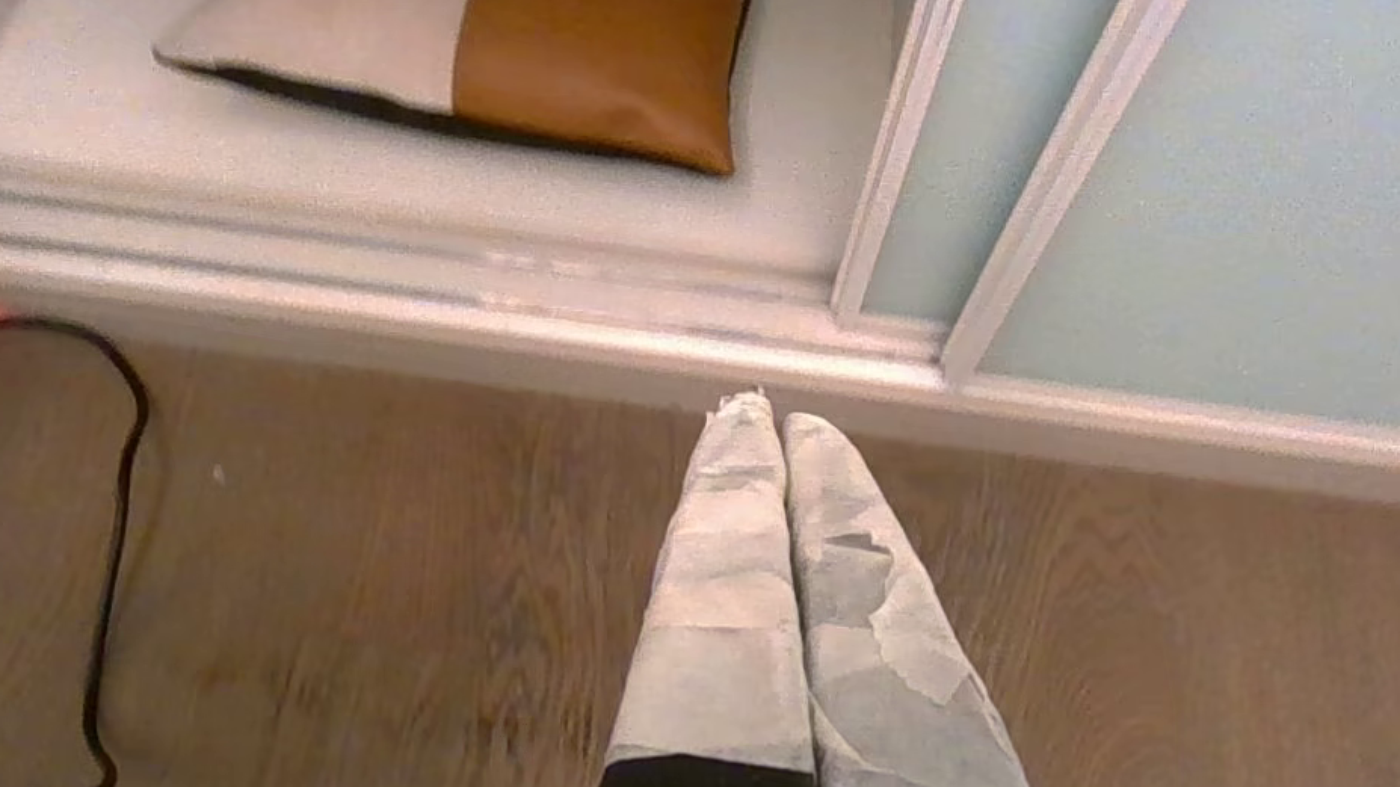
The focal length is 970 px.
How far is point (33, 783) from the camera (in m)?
0.669
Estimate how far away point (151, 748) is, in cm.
68.2
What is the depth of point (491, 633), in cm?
72.6
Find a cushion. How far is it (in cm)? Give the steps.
Pixel: (541, 43)
Edges: (205, 1), (733, 58)
Apparent size = sqrt((733 - 205)^2 + (58 - 1)^2) = 531 px
Actual size: about 39.5 cm
Depth = focal length * actual size / apparent size = 970 * 39.5 / 531 = 72.2 cm
